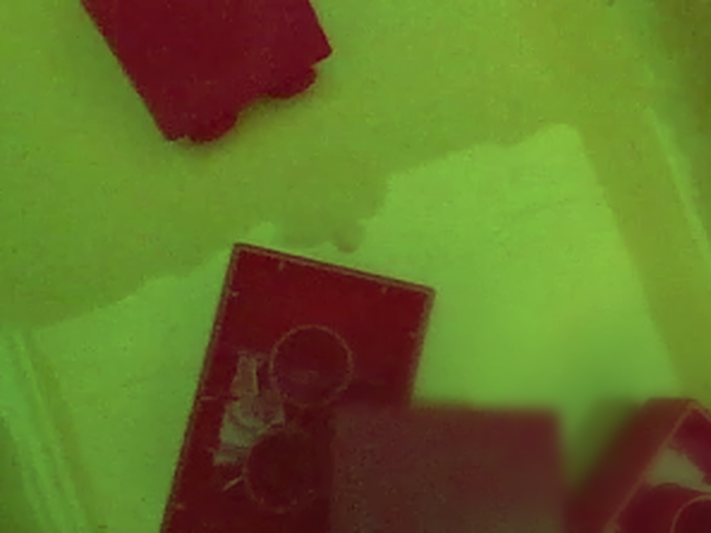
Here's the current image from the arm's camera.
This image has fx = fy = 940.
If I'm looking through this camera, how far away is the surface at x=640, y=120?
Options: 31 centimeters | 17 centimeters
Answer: 17 centimeters
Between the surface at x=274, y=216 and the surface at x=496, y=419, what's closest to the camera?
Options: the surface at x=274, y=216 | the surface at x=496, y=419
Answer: the surface at x=496, y=419
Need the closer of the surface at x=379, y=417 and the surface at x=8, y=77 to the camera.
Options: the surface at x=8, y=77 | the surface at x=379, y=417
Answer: the surface at x=379, y=417
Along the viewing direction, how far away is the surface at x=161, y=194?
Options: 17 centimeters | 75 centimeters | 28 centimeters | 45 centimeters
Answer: 17 centimeters
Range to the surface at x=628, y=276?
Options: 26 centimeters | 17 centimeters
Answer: 17 centimeters
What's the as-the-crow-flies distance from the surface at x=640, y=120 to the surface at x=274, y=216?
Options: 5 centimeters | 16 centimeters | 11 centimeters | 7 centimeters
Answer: 7 centimeters
